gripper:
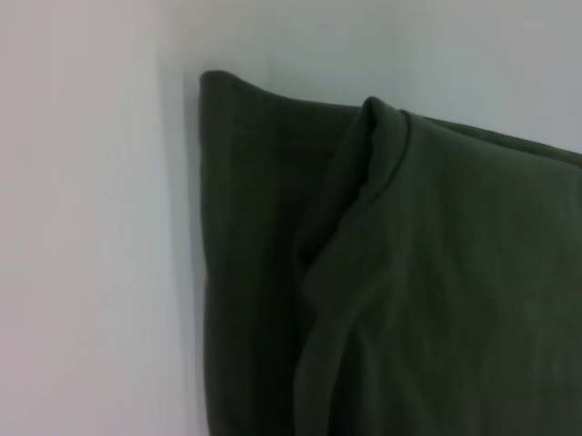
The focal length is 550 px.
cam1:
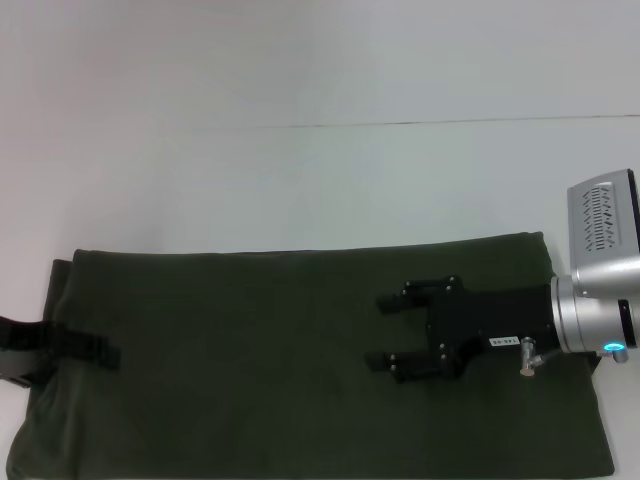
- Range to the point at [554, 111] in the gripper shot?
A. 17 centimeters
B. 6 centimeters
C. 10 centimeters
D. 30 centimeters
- D
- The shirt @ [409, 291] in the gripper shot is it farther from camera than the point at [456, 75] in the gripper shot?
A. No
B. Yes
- A
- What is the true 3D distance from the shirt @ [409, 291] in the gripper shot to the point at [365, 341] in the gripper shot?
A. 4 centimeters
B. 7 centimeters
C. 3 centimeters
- C
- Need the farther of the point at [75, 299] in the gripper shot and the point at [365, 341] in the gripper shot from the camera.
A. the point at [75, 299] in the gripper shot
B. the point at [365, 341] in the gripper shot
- B
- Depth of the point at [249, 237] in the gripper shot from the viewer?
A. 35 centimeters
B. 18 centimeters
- B
